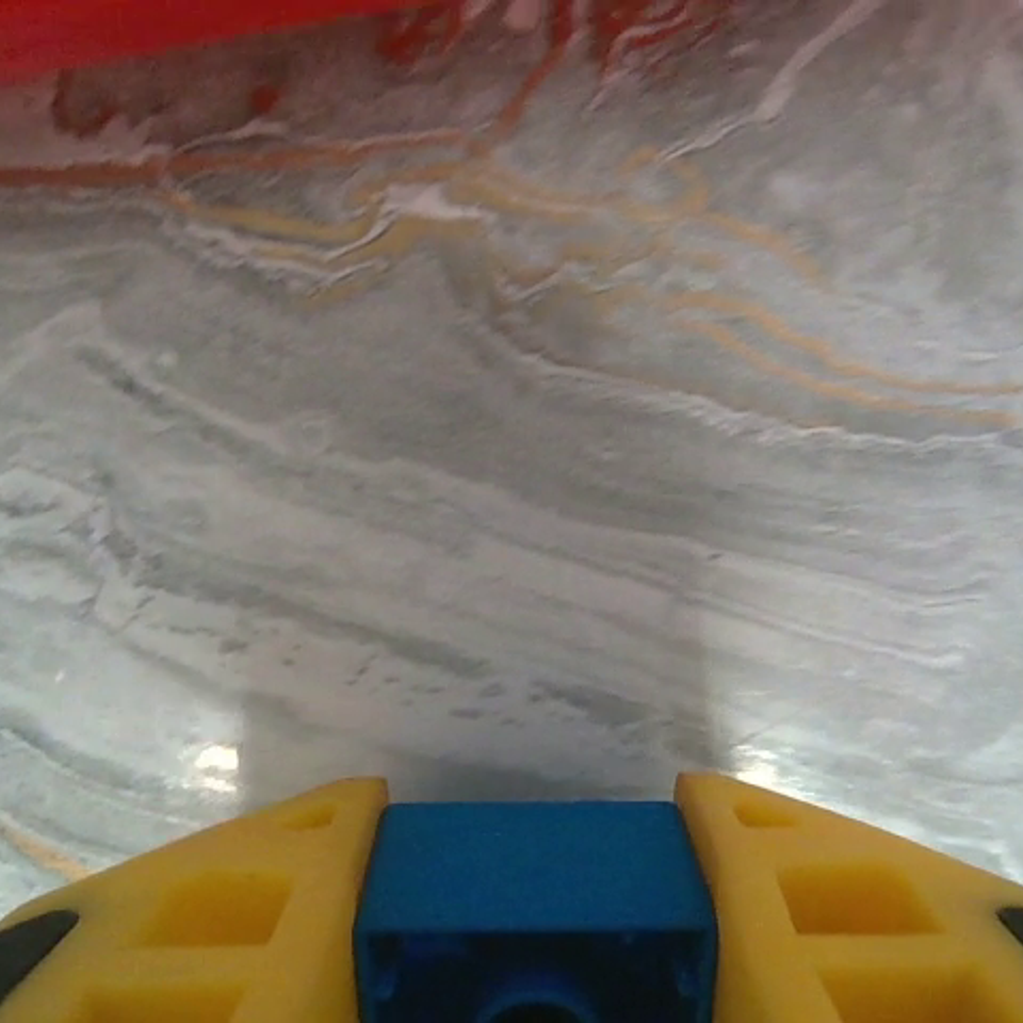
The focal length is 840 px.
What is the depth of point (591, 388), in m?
0.092
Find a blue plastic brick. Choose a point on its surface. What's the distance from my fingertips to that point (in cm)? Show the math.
Where the fingertips would meet: at (529, 827), depth ≈ 9.3 cm
Blue plastic brick: at (504, 911), depth ≈ 7.3 cm
Forward = object depth - fingertip depth = 7.3 - 9.3 = -2.0 cm
Right of the fingertips ≈ -0.2 cm
Down from the fingertips ≈ 0.0 cm
Straight-line distance = √(forward² + right² + down²) = √((-2.0)² + (-0.2)² + 0.0²) = 2.0 cm
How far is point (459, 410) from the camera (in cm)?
9.2
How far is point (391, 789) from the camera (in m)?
0.100
